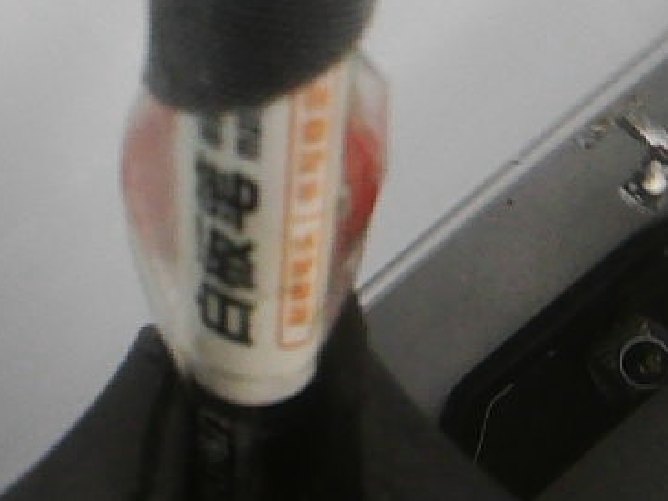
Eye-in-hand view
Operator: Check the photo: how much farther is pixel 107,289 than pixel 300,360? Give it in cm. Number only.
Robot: 19.8
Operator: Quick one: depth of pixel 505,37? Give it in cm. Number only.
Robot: 33.5
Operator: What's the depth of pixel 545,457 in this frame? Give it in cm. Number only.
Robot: 93.6
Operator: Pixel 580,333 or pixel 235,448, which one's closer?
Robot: pixel 235,448
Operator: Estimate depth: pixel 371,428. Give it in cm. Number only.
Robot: 9.4
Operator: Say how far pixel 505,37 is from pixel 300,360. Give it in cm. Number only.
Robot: 26.0
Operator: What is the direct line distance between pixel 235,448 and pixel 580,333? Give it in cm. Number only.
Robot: 92.9
